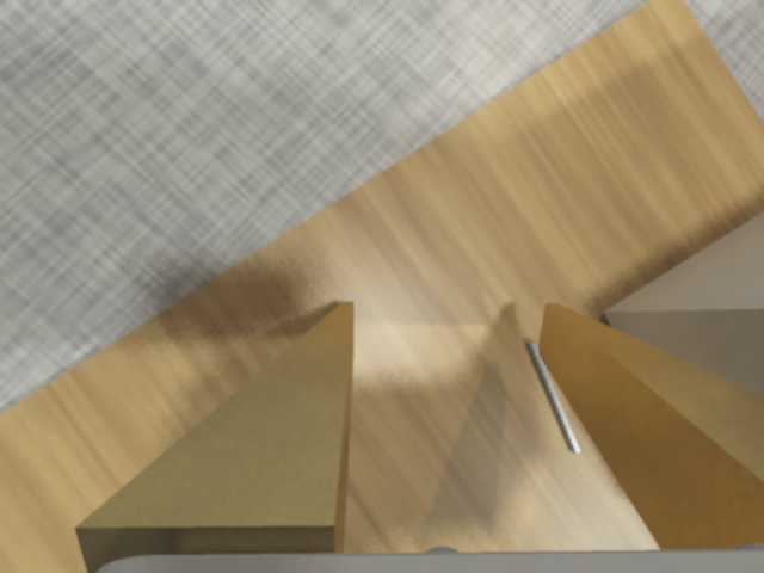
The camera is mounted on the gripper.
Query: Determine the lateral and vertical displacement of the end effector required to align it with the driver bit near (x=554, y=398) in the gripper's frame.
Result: right by 3.9 centimeters, then down by 3.0 centimeters
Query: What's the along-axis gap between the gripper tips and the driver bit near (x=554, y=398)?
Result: 0.6 centimeters
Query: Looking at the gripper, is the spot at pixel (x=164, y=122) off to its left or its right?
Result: left
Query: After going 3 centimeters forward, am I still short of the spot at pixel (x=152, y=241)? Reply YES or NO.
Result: NO
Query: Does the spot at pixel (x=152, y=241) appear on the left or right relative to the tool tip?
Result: left
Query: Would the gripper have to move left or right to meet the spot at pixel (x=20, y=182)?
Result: left
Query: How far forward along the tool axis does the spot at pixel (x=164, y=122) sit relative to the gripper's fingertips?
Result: 3.5 centimeters
